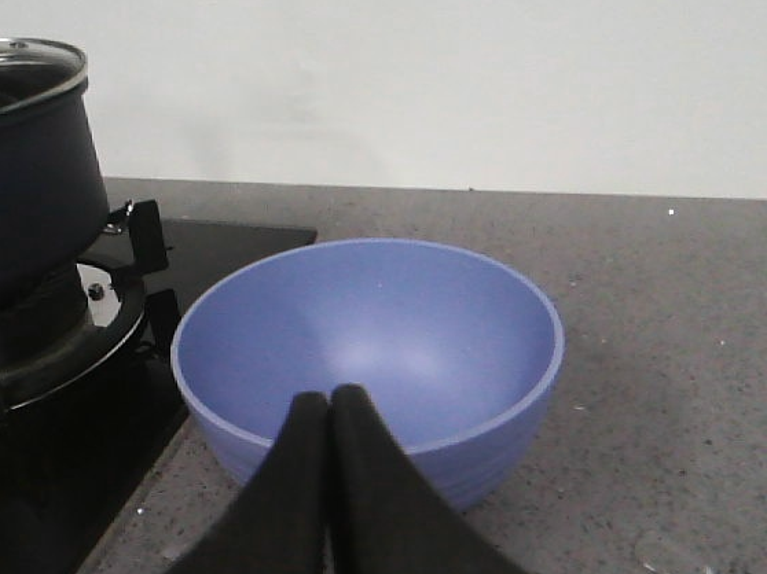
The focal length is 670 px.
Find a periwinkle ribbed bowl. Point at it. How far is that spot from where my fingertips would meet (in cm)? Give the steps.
Where the fingertips would meet: at (336, 438), depth ≈ 11.7 cm
Periwinkle ribbed bowl: at (447, 335), depth ≈ 31.9 cm
Ahead = object depth - fingertip depth = 31.9 - 11.7 = 20.2 cm
Right of the fingertips ≈ 5.4 cm
Down from the fingertips ≈ 0.6 cm
Total distance = sqrt(ahead^2 + right^2 + down^2) = sqrt(20.2^2 + 5.4^2 + 0.6^2) = 20.9 cm
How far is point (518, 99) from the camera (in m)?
0.533
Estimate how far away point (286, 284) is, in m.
0.321
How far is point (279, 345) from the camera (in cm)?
32.0
